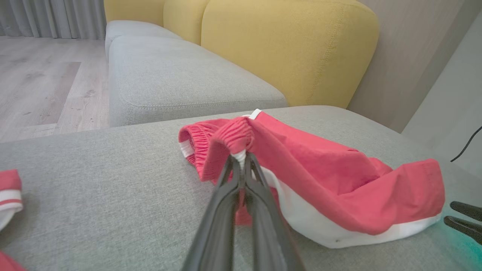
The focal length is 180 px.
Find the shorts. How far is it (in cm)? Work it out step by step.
Position in the image: (324, 176)
Edges: (180, 146), (437, 219)
Apparent size = √((437 - 180)² + (219 - 146)²) = 267 px
Actual size ≈ 31.6 cm
Distance from the camera = focal length × actual size / apparent size = 180 × 31.6 / 267 = 21.3 cm
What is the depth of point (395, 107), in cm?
70.5
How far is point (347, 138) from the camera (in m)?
0.404
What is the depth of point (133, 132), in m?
0.263
